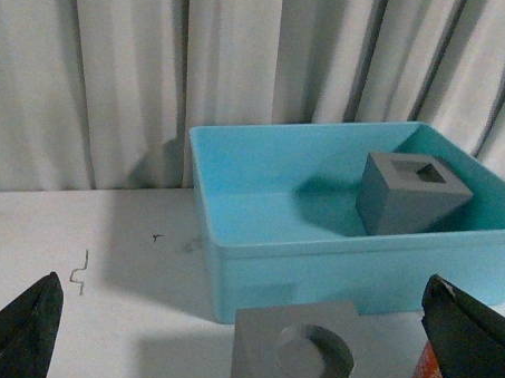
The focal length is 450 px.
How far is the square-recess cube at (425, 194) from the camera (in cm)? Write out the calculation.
Actual size ≈ 12.2 cm
Edges: (359, 192), (471, 197)
Size in pixels = √((471 - 359)² + (197 - 192)²) = 112 px
Depth = focal length × actual size / size in pixels = 450 × 12.2 / 112 = 49.0 cm
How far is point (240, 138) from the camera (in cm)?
56.3
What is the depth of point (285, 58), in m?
0.546
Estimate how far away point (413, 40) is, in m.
0.534
